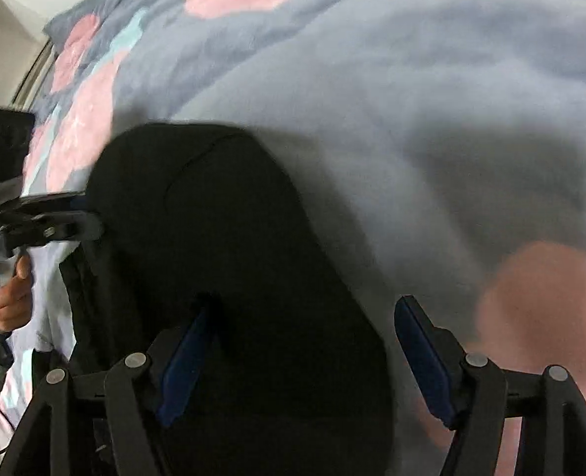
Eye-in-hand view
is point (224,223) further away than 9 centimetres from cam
Yes

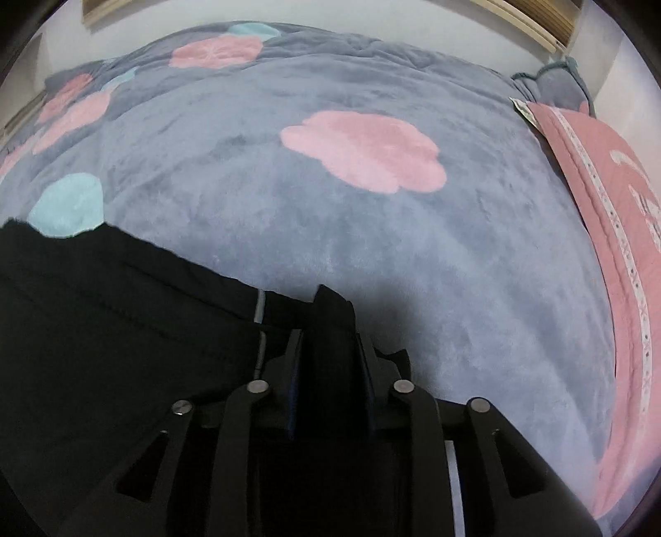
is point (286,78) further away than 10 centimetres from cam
Yes

